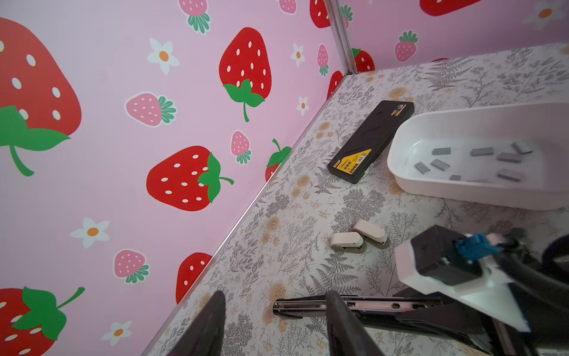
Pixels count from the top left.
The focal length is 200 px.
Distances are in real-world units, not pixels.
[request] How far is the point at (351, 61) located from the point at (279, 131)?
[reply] about 42.5 cm
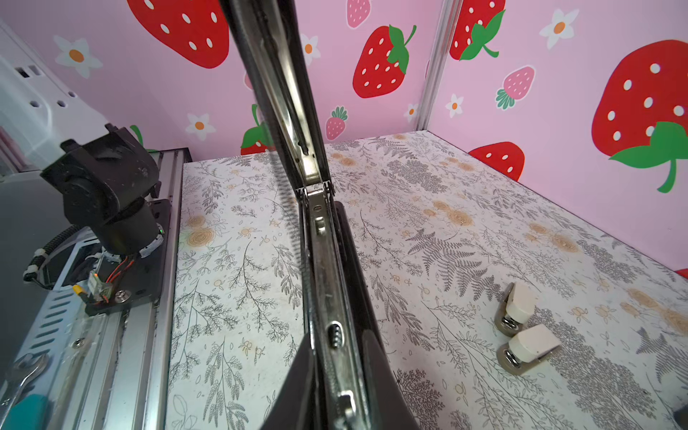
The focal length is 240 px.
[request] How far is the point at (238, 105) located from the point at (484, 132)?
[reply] about 65.5 cm
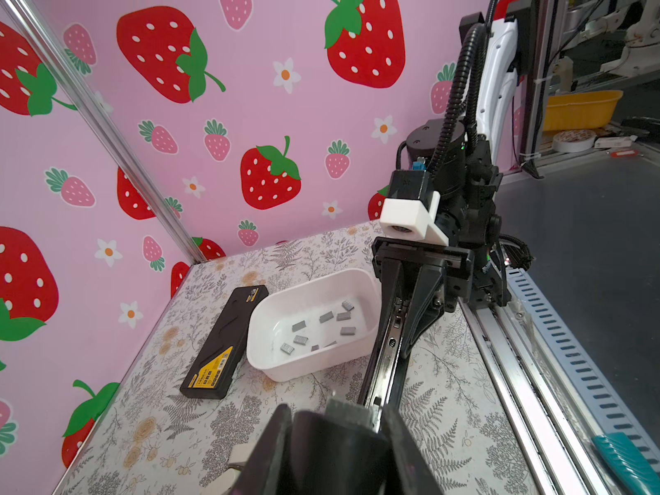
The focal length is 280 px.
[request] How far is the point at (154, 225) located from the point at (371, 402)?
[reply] about 84.0 cm
